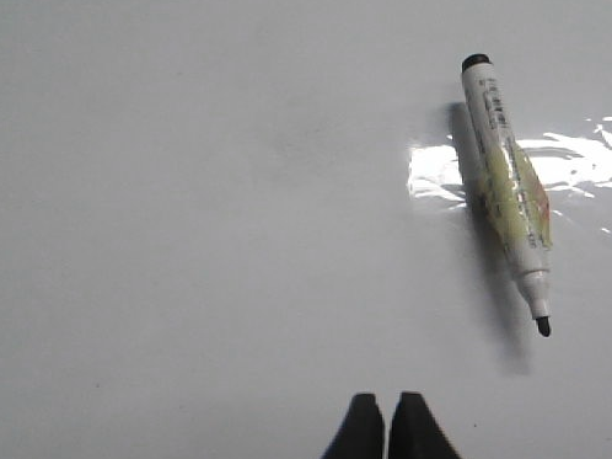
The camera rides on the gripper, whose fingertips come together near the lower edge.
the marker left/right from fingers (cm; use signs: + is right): 5.4
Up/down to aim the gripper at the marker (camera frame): up
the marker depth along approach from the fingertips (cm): 14.5
